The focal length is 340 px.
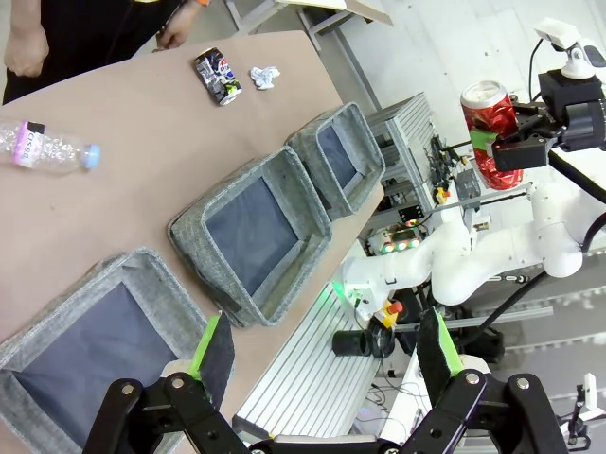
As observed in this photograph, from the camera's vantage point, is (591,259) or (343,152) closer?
(343,152)

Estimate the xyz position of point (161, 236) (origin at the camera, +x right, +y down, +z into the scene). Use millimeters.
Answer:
(-221, 6, 492)

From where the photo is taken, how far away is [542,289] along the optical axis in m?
3.057

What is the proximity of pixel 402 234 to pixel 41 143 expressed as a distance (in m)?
2.601

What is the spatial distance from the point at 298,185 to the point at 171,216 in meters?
0.275

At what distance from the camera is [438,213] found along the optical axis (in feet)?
6.869

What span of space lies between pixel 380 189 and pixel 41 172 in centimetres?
96.1

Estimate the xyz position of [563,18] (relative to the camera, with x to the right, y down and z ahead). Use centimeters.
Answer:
(241.5, -201.2, 207.0)

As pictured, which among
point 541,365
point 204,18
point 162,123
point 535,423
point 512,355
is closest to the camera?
point 535,423

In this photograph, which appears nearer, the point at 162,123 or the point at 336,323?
the point at 162,123

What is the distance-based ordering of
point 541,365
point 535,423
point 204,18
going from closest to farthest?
point 535,423
point 204,18
point 541,365

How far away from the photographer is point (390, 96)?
3.513 m

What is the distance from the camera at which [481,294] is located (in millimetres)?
3542

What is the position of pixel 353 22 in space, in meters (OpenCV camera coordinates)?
(0.523, -2.335, 3.286)

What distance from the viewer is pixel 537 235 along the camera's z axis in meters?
0.667

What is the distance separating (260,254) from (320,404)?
1.735ft

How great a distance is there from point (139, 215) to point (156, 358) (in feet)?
0.694

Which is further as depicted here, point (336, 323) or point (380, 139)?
point (380, 139)

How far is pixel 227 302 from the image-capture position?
529 mm

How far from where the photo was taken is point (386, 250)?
2.770m

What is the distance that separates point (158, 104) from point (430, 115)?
2.483 m

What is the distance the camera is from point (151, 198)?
0.490 metres

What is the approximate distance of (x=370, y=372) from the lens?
1118 millimetres
